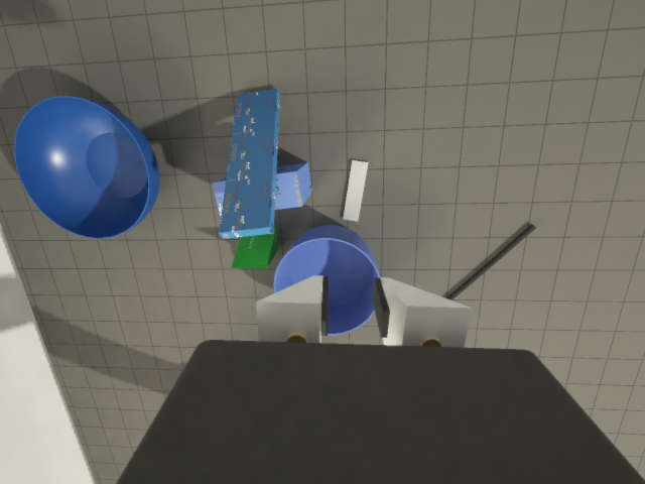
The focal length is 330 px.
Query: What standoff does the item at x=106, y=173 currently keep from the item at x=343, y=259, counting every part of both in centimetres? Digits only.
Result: 15.4
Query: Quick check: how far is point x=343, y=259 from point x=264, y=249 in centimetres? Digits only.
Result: 9.7
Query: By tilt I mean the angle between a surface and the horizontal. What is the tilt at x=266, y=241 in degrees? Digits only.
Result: 61
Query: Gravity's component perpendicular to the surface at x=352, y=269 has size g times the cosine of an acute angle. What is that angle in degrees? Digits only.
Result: 0
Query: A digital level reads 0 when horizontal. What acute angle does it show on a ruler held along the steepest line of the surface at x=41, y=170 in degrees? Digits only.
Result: 69
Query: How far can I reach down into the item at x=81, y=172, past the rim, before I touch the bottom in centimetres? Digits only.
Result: 5.5
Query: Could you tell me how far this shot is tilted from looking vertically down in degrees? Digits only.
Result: 20
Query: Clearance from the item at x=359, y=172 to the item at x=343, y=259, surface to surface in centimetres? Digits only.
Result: 1.0
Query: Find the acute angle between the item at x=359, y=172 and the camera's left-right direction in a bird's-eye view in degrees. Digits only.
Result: 82
